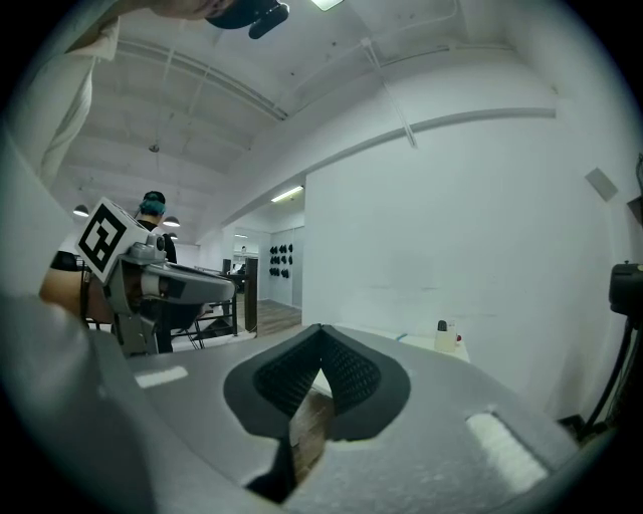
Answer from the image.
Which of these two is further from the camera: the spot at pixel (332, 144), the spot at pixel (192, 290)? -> spot at pixel (332, 144)
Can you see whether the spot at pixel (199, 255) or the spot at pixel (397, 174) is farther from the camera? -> spot at pixel (199, 255)
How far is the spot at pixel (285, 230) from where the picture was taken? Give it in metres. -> 4.640
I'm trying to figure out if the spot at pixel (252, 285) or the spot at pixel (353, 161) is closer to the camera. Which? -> spot at pixel (353, 161)
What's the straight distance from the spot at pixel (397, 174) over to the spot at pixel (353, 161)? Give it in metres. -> 0.399
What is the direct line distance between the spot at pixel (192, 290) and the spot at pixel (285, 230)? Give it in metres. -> 4.687
